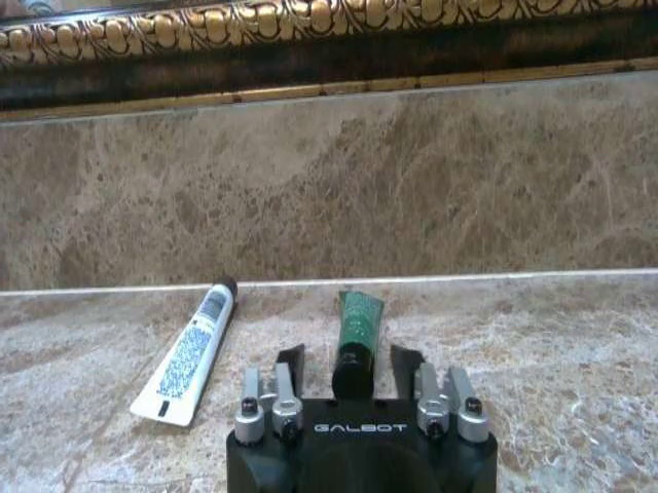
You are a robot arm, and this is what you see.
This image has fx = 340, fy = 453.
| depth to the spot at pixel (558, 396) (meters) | 0.193 |
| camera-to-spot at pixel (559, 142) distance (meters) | 0.266 |
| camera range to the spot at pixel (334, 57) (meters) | 0.256 |
